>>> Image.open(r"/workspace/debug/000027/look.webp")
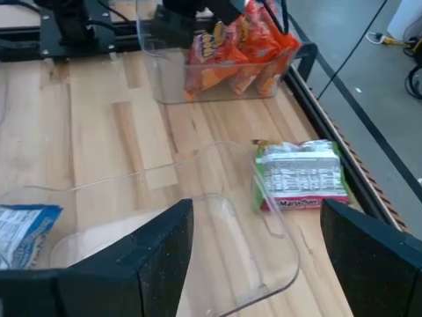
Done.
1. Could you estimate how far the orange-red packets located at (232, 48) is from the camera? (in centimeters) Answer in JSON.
{"answer_cm": 46.7}
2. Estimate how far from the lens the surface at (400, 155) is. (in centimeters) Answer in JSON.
{"answer_cm": 157.6}
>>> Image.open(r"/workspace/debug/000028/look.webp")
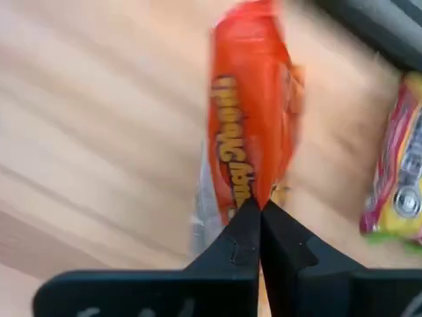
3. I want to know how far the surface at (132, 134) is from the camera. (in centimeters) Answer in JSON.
{"answer_cm": 21.6}
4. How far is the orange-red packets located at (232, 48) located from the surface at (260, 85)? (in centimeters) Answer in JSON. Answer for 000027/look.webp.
{"answer_cm": 8.2}
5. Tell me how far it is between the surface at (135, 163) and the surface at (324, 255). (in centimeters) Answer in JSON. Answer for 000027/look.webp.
{"answer_cm": 29.4}
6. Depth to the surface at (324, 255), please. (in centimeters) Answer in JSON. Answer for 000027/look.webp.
{"answer_cm": 36.9}
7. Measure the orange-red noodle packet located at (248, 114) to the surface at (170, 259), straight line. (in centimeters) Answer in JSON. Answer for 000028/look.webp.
{"answer_cm": 14.2}
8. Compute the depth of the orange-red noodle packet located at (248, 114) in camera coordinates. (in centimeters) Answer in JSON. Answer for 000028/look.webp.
{"answer_cm": 10.8}
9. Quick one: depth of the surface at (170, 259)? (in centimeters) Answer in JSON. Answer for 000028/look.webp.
{"answer_cm": 20.9}
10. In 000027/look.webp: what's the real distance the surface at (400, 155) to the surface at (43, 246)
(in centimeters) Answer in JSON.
{"answer_cm": 179.5}
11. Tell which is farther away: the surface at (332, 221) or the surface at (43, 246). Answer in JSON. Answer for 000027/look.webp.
{"answer": "surface at (43, 246)"}
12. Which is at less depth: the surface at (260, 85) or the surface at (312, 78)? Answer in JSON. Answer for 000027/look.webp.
{"answer": "surface at (260, 85)"}
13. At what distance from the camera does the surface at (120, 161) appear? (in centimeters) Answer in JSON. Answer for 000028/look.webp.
{"answer_cm": 21.3}
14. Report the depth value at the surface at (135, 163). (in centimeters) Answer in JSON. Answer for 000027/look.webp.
{"answer_cm": 42.8}
